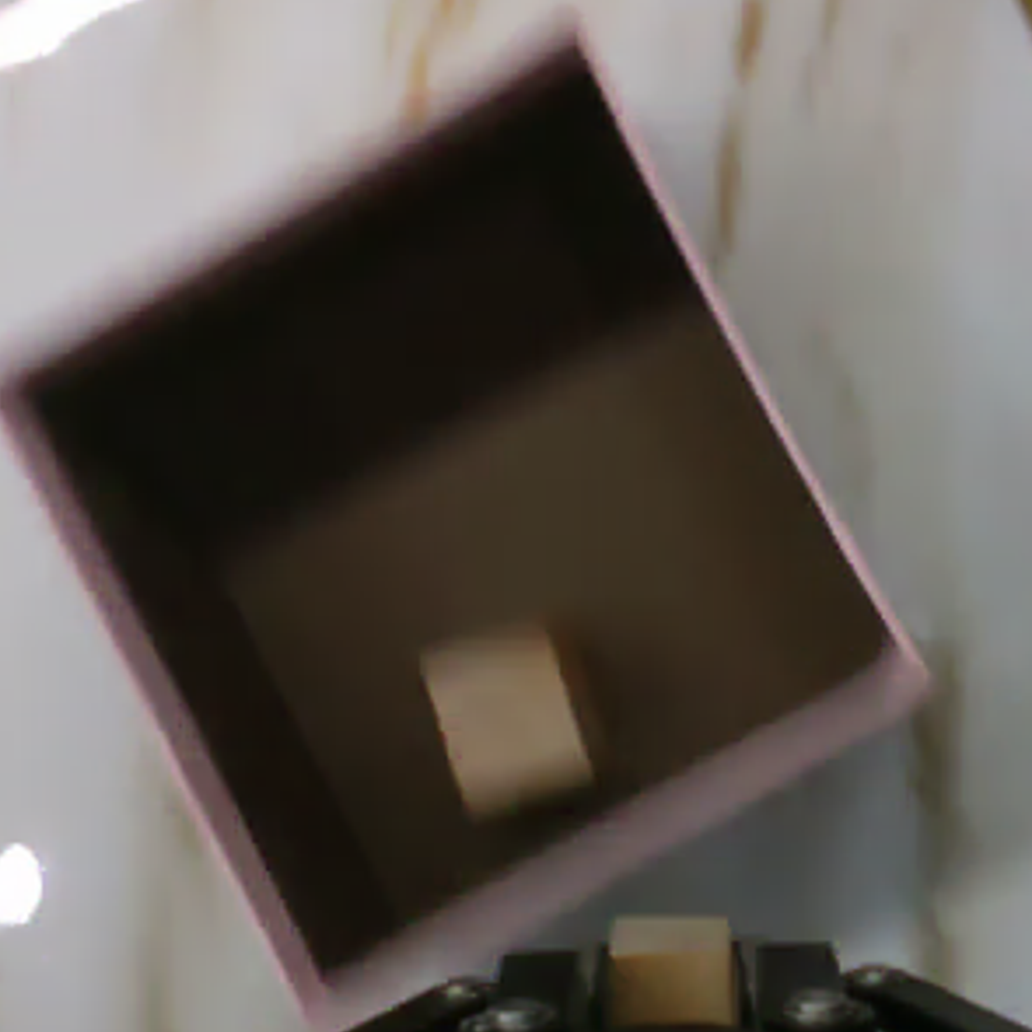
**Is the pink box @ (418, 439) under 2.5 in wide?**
no

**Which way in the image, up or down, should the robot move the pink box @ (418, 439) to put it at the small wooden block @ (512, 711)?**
down

